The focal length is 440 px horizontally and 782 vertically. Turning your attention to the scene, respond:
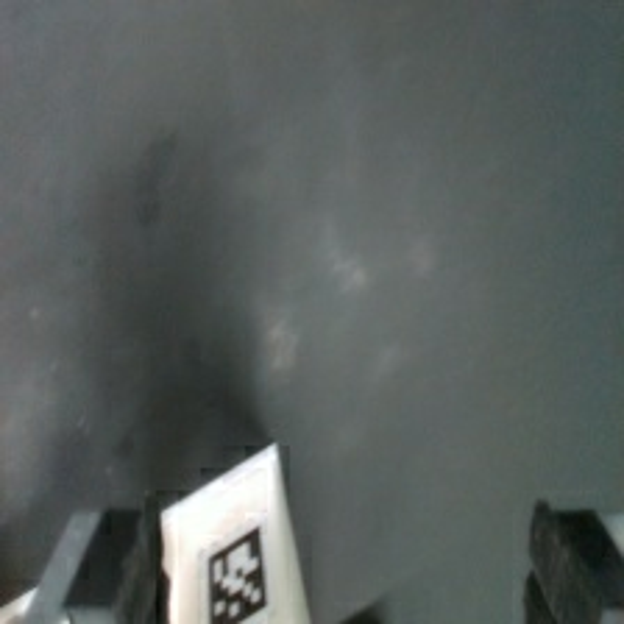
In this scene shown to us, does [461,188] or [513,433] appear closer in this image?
[461,188]

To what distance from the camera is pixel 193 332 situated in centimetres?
15.5

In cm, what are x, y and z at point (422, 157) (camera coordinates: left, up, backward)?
(-3.8, 3.0, -15.8)

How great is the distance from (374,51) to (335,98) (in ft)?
0.049

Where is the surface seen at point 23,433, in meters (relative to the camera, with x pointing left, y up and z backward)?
(0.100, -0.024, -0.150)

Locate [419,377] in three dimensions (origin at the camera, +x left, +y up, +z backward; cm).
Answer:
(-4.4, -1.7, -19.0)

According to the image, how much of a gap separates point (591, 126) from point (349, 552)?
146 millimetres

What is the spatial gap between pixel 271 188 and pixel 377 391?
0.233ft

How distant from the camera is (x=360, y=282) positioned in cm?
16.7

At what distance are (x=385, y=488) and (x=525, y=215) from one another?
90mm

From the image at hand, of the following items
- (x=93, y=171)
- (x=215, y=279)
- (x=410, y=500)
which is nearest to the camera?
(x=93, y=171)

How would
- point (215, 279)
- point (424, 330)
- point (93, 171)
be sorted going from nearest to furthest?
point (93, 171), point (215, 279), point (424, 330)

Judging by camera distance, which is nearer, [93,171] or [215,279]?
[93,171]

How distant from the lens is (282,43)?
13.3 cm

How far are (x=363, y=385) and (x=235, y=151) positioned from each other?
7.8 centimetres

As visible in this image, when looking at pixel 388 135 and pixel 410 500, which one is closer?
pixel 388 135

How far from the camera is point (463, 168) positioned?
16.3 cm

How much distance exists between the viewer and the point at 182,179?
0.138 metres

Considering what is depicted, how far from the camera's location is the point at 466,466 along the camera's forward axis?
215mm

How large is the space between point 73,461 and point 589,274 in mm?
216

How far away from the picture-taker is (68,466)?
0.159 meters

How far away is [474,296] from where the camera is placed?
0.184 m

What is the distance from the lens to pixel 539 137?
6.62 inches
